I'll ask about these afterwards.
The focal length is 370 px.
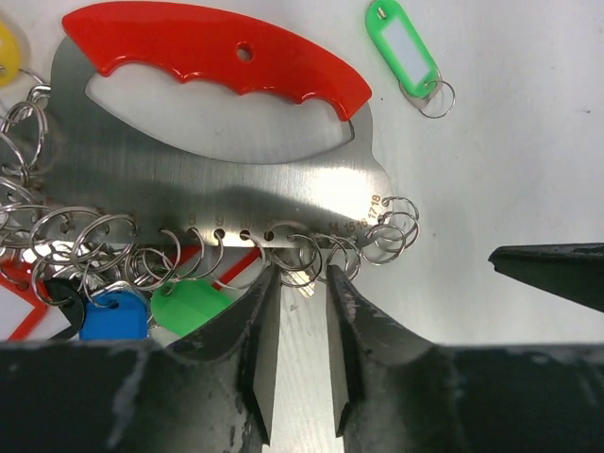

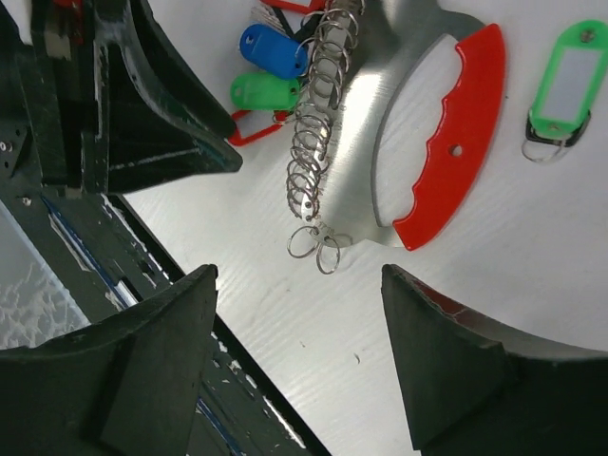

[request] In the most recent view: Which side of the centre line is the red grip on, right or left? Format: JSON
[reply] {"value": "right"}
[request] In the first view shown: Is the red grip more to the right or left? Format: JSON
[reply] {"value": "left"}
